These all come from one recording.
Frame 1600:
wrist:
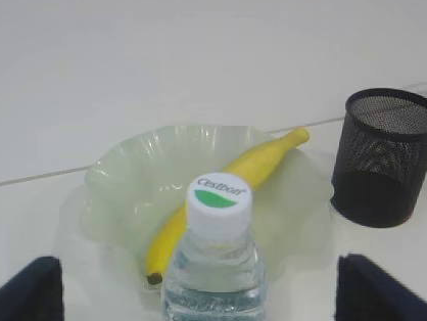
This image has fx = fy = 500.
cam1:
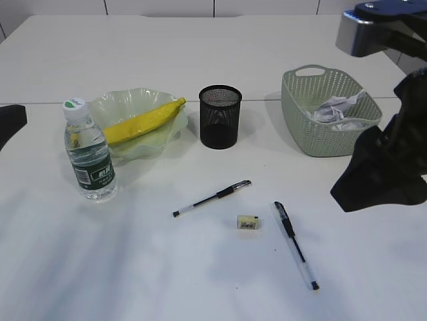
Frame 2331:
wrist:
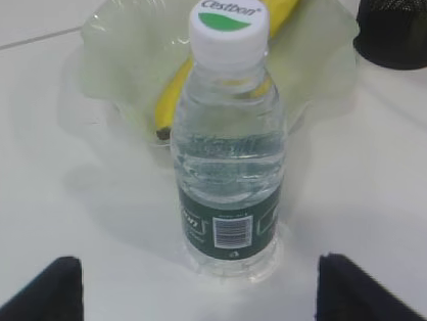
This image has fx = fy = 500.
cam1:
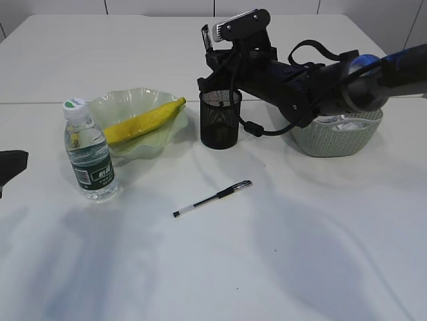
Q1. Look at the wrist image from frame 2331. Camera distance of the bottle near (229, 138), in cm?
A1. 22.9 centimeters

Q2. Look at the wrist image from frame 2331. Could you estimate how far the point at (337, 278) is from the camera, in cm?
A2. 10.5 centimeters

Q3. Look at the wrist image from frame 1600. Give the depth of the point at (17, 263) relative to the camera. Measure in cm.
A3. 42.9 centimeters

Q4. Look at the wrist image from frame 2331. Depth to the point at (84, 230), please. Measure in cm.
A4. 34.3 centimeters

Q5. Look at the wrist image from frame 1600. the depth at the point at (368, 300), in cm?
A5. 10.1 centimeters

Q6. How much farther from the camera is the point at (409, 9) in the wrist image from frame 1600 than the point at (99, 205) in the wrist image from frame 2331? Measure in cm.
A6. 57.9 centimeters

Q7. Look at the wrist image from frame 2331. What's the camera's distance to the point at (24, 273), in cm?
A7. 32.4 centimeters

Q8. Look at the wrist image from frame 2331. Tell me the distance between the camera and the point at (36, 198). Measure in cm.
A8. 36.1 centimeters

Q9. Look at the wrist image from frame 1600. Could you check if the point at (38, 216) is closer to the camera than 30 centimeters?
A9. no

